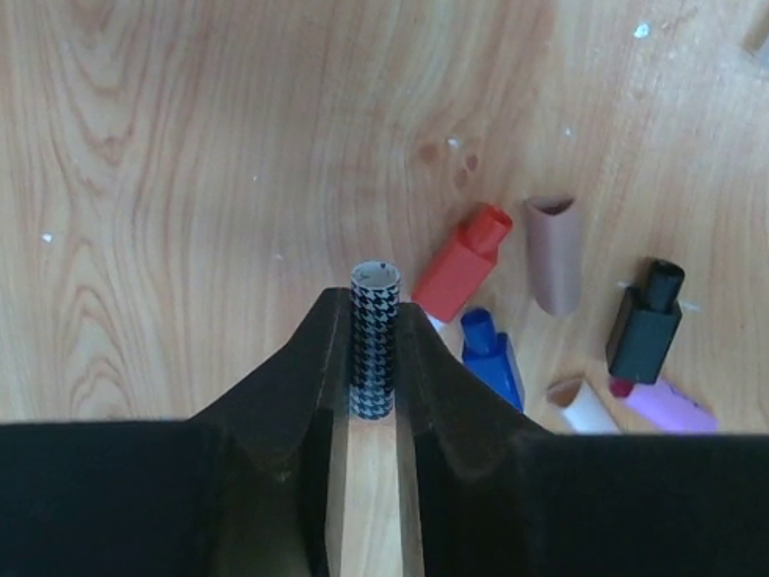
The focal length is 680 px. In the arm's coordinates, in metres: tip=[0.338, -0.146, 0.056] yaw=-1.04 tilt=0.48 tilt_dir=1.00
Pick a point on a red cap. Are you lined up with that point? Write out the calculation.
Red cap: pixel (462, 265)
Going straight down, the gripper lands at: (411, 228)
Offset right in the picture ≈ 0.015 m
Offset up in the picture ≈ -0.004 m
Picture right, in the arm's axes = (cos(yaw), sin(yaw)) = (cos(-1.04), sin(-1.04)) = (0.506, -0.862)
Picture up, in the arm's axes = (-sin(yaw), cos(yaw)) = (0.862, 0.506)
Move = offset right * picture right + offset up * picture up = 0.015 * (0.506, -0.862) + (-0.004) * (0.862, 0.506) = (0.004, -0.015) m
New position = tip + move = (0.338, -0.146) + (0.004, -0.015) = (0.342, -0.161) m
Distance to move = sqrt(0.004^2 + (-0.015)^2) = 0.016 m
Lined up (within 0.02 m)? 0.016 < 0.02, so yes
